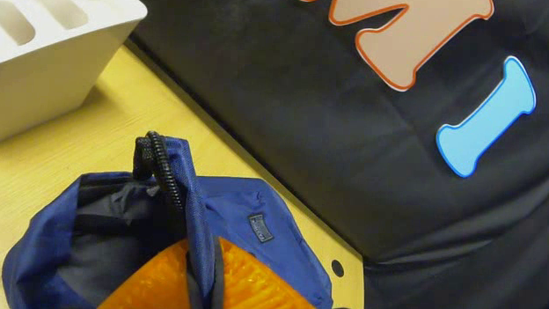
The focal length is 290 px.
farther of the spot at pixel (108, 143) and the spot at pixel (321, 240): spot at pixel (321, 240)
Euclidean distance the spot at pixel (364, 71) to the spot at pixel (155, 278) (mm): 474
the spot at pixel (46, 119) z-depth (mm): 274
